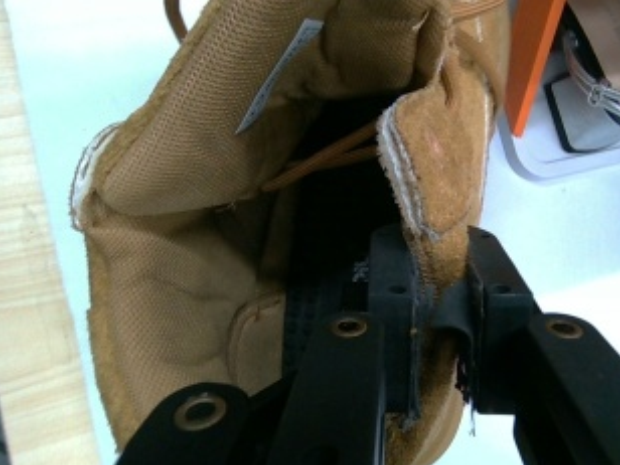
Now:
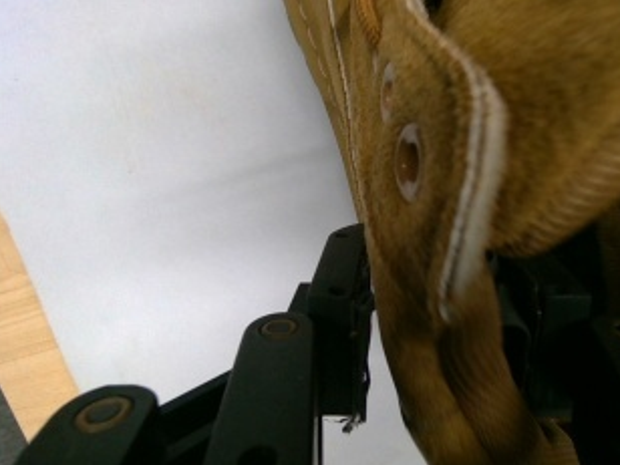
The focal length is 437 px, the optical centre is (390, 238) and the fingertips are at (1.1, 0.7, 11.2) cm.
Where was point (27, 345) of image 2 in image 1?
[52, 431]
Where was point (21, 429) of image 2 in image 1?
out of view
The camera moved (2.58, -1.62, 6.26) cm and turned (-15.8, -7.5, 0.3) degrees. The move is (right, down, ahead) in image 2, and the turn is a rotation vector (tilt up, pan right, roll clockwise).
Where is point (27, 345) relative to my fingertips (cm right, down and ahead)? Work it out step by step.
Same point in image 1: (52, 431)
Lens distortion: small
With the camera's turn undone = (52, 431) rotated by (15.8, 7.5, -0.3) degrees = (156, 291)
Parallax in x = 156 − 27 = 129 px
Pixels from centre = 156 − 390 = -234 px
Depth = (focal length × move right − pixels from centre × move ahead) ÷ parallax = (437 × 2.58 − (-234) × 6.26) ÷ 129 = (1127.46 − (-1464.84)) ÷ 129 = 2592.3 ÷ 129 = 20.1 cm
Right of the camera ≈ -16.9 cm
Down from the camera ≈ 5.0 cm
From the fingertips = (right, down, depth) − fingertips = (-16.9, 5.0, 20.1) − (1.1, 0.7, 11.2) = (-18.0, 4.3, 8.9) cm
Would closing now pinch that exact spot? no
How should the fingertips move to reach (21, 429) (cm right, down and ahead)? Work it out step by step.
Same point in image 1: out of view, so can't triangulate
Depth ≈ 20.7 cm
Right of the camera ≈ -17.7 cm
Down from the camera ≈ 9.2 cm
From the fingertips = (right, down, depth) − fingertips = (-17.7, 9.2, 20.7) − (1.1, 0.7, 11.2) = (-18.8, 8.5, 9.5) cm
Would closing now pinch that exact spot? no
